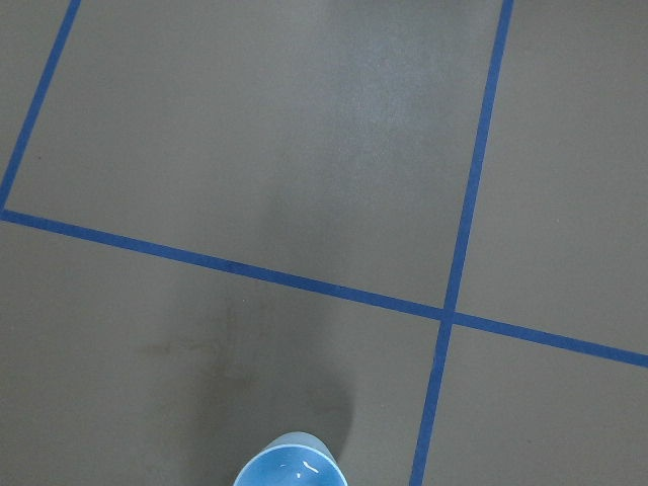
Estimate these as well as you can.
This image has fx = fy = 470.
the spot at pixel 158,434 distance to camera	37.4 cm.
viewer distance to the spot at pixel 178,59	42.4 cm.
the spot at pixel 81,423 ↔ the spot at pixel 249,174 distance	24.5 cm.
